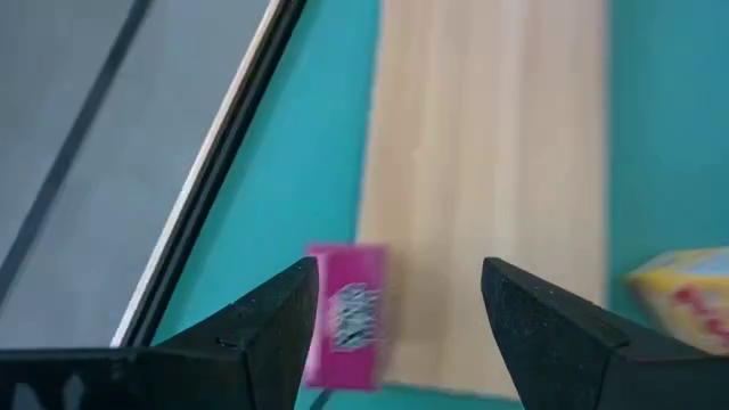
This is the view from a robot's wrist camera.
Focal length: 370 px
Question: Estimate the extra distance from the camera to the point at (612, 205) compared with the pink box at (349, 313).
Answer: approx. 15.3 cm

Question: What's the distance from my viewpoint to the point at (554, 205)?
Answer: approx. 29.9 cm

Question: What distance is the point at (597, 98) from the camera at?
Answer: approx. 31.2 cm

Question: Estimate depth: the point at (542, 316).
Answer: approx. 7.5 cm

Question: The point at (92, 313) is it farther from camera than the point at (649, 112)?
Answer: yes

Question: Estimate the real-world distance between the pink box at (349, 313) and the point at (649, 112).
Answer: approx. 35.2 cm

Question: what is distance of the point at (26, 298) to the camera
Answer: approx. 133.0 cm

Question: How far is the point at (612, 205) away from the point at (554, 205)?
Answer: approx. 7.9 cm

